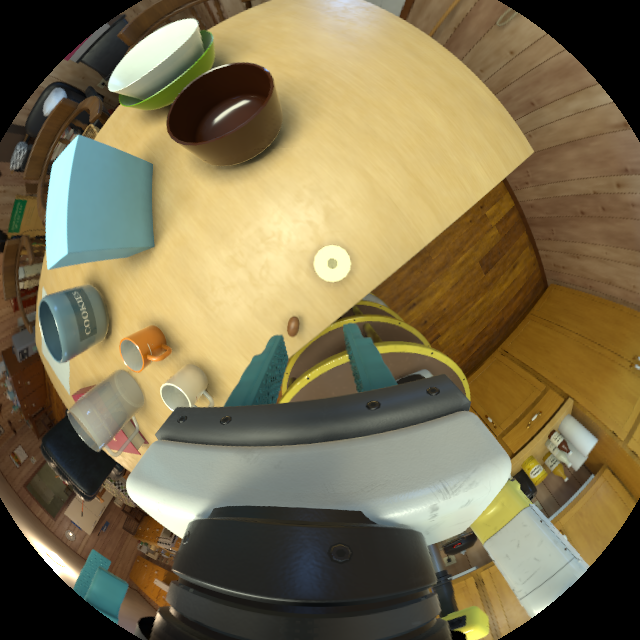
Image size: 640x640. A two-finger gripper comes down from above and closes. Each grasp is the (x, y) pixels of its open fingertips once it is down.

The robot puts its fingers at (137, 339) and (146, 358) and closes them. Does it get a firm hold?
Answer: No

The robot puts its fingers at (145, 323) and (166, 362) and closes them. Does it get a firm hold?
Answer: No

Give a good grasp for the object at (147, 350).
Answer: [[133, 329], [152, 367]]

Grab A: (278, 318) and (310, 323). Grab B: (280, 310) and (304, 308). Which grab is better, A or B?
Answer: A

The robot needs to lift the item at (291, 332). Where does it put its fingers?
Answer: [[281, 325], [306, 324]]

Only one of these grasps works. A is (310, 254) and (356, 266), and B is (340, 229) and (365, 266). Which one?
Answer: A

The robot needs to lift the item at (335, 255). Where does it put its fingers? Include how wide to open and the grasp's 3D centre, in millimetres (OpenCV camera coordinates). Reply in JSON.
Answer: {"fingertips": [[318, 245], [346, 281]], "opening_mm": 79, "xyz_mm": [22, -98, 374]}

